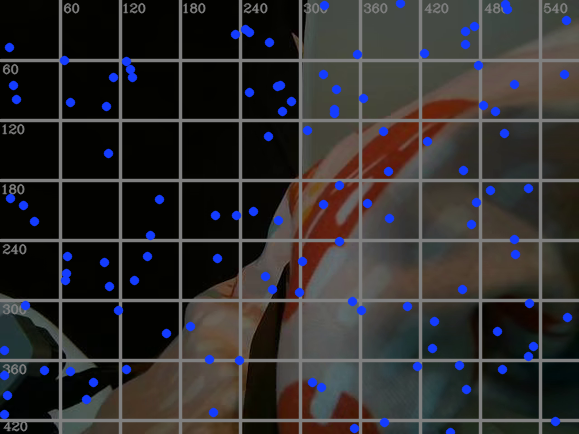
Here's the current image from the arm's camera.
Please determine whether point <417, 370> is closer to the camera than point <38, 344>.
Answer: Yes.
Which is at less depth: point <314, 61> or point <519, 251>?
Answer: Point <519, 251>, it seems.
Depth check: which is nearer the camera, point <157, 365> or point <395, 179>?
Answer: Point <395, 179> is nearer the lens.
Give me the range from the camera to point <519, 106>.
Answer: Approximately 60 mm.
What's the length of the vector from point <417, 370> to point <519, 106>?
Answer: Straight line: 47 mm.
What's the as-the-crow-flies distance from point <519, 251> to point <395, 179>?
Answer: About 24 mm apart.
